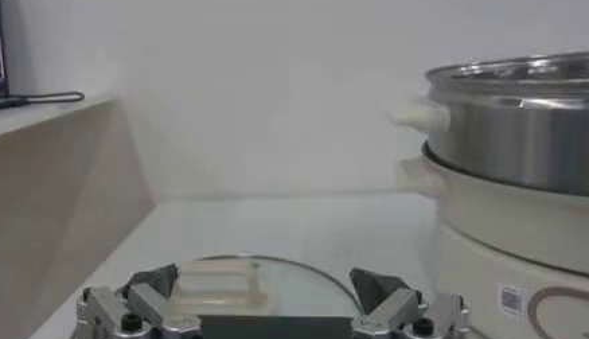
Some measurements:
Compute the depth of the surface at (x=2, y=312) in camera coordinates. Give it in m. Answer in a sentence.

Relative to the camera, the surface at (x=2, y=312) sits at a depth of 0.889m.

Checking: how far is the surface at (x=145, y=205) from my camera right now? Give it in m. Answer in a sentence.

Relative to the camera, the surface at (x=145, y=205) sits at a depth of 0.796m.

Of the two, the steamer at pixel (x=511, y=299) and the surface at (x=428, y=207), which one is farther back? Answer in a sentence.

Between the steamer at pixel (x=511, y=299) and the surface at (x=428, y=207), the one lying at greater depth is the surface at (x=428, y=207).

Compute the depth of the surface at (x=51, y=222) in camera coordinates. Give it in m. Answer in a sentence.

The picture puts the surface at (x=51, y=222) at a depth of 0.818m.

Camera distance of the surface at (x=486, y=201)? Give it in m. Answer in a sentence.

In this image, the depth of the surface at (x=486, y=201) is roughly 0.356m.

What's the camera's distance to the surface at (x=74, y=144)? Give it in m. Tell me briefly.

The surface at (x=74, y=144) lies at roughly 0.772m from the camera.

What is the depth value of the surface at (x=198, y=116)? Give it in m. Answer in a sentence.

From where the picture was taken, the surface at (x=198, y=116) is about 0.747m away.

How distant is the surface at (x=74, y=144) from the steamer at pixel (x=511, y=299)? Give it in m. Answer in a sentence.

The Euclidean distance from the steamer at pixel (x=511, y=299) to the surface at (x=74, y=144) measures 0.719m.

